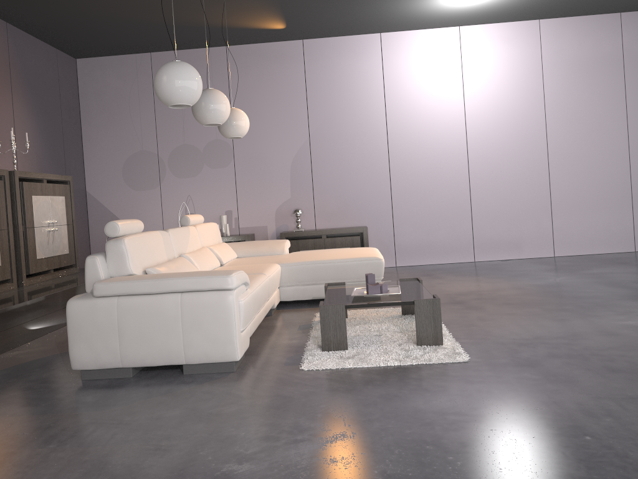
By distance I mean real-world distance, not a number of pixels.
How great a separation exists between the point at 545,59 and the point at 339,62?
2.60 m

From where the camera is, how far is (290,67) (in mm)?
7124

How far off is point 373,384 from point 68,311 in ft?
5.51

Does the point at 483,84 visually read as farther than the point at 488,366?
Yes

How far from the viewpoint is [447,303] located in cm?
446

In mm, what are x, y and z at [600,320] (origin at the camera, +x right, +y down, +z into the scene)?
(1808, 696, 3539)

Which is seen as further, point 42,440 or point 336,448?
point 42,440

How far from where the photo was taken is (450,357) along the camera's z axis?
294cm

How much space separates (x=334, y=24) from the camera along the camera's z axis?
21.7ft

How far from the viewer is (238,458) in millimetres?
1937

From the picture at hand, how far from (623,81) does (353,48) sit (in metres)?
3.41

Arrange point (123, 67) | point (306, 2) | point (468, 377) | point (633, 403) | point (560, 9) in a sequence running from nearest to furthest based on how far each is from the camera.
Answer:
point (633, 403), point (468, 377), point (306, 2), point (560, 9), point (123, 67)

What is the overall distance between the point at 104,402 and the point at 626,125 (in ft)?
22.3

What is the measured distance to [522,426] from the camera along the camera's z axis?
203 centimetres

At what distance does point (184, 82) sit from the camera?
343cm

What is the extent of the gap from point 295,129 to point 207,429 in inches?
208

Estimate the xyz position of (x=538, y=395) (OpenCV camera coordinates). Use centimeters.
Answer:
(93, 77, 234)

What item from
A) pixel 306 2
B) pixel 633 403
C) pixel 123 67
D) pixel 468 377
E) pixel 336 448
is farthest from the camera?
pixel 123 67

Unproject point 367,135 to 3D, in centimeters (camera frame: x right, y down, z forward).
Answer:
(62, -99, 709)

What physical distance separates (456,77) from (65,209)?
4.90 metres

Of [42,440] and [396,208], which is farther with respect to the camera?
[396,208]

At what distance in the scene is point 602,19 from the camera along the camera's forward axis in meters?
6.91

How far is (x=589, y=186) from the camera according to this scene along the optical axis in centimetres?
696
